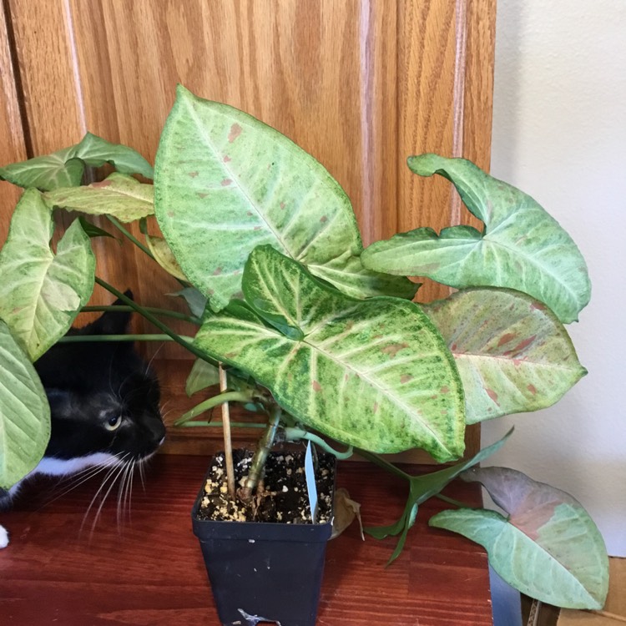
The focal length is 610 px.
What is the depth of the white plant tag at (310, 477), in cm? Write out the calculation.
Opposite edges: (306, 444), (315, 522)
Physical size ≈ 7.1 cm
Apparent size = √((315 − 306)² + (522 − 444)²) = 79 px
Distance from the camera = focal length × physical size ÷ apparent size = 610 × 7.1 ÷ 79 = 54.8 cm
